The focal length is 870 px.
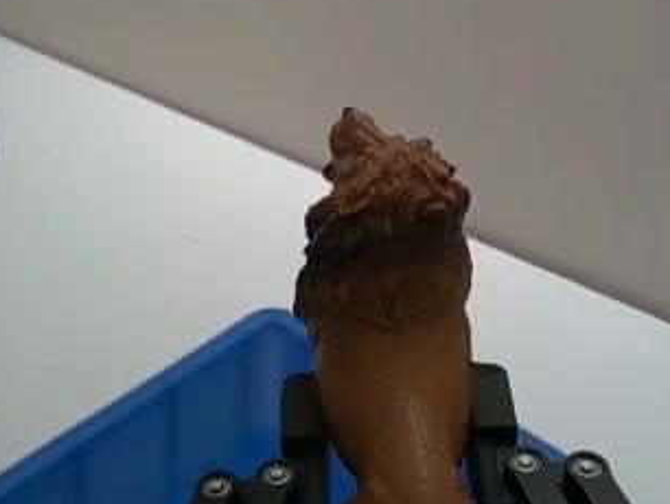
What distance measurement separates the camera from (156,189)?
634 millimetres

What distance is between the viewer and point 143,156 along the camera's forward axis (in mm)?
674

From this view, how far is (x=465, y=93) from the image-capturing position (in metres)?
0.58

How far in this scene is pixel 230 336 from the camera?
38.7 centimetres

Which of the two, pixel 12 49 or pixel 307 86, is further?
pixel 12 49

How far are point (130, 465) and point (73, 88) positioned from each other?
19.72 inches

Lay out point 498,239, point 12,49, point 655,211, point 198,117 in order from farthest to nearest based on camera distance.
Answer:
point 12,49 > point 198,117 > point 498,239 > point 655,211

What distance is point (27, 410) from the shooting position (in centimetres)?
44.5

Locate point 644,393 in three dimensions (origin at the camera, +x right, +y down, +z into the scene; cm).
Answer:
(17.3, 7.8, 48.3)

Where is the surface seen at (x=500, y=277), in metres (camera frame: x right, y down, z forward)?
(0.110, 0.016, 0.570)

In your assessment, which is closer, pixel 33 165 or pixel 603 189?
pixel 603 189

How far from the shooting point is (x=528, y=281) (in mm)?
567

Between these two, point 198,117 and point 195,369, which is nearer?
point 195,369

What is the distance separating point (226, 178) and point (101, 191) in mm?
92

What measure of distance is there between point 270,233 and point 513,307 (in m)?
0.17

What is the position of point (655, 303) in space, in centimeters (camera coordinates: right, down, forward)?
(21.0, 3.3, 55.9)

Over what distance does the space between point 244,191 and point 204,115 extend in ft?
0.48

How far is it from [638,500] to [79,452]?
0.26m

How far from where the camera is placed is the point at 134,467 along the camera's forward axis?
356 mm

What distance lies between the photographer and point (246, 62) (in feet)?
2.29

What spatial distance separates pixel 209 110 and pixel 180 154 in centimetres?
8.6

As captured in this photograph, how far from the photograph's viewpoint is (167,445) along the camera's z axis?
36.7 cm

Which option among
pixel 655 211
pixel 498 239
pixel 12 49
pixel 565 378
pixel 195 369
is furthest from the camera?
pixel 12 49
